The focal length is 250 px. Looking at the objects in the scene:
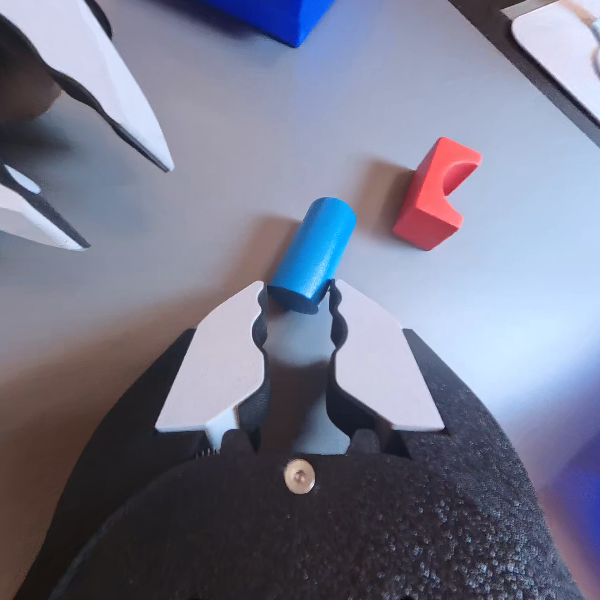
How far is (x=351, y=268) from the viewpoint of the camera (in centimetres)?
16.2

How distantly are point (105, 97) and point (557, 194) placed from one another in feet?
0.972

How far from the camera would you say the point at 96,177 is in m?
0.156

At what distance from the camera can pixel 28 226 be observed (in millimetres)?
94

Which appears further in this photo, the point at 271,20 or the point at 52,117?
the point at 271,20

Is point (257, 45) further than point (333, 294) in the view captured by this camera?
Yes

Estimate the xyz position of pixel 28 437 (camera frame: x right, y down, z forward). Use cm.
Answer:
(-12.6, 6.4, 11.7)

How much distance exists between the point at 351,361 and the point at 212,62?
244 mm

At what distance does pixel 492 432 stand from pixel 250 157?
19.1cm

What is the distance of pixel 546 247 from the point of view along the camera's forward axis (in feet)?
0.607

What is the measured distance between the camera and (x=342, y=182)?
0.178 m

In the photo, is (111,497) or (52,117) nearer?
(111,497)

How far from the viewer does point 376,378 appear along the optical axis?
2.92 inches

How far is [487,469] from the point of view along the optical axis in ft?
0.177

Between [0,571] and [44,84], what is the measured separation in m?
0.226

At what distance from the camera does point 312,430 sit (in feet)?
0.439

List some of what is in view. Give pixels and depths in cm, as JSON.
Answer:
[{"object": "white board", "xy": [558, 48], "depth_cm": 24.4}, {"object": "blue cylinder pillar", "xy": [313, 250], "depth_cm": 12.8}, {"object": "blue storage bin", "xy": [276, 19], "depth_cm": 19.0}, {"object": "red arch block", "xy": [435, 198], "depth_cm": 14.6}]

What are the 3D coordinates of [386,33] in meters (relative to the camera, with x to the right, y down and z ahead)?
(0.077, -0.239, 0.226)
